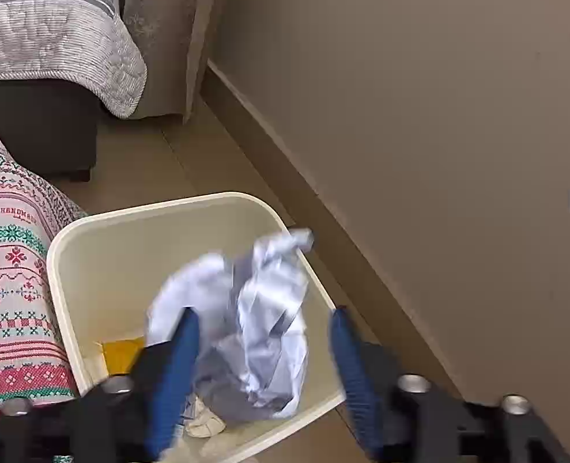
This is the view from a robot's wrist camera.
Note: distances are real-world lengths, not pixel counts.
distance from the point at (315, 283) to the point at (480, 19) - 42.3 cm.
distance camera to the point at (64, 397) - 18.7 cm.
the point at (480, 19) behind the point at (7, 206) (depth) - 13.2 cm.
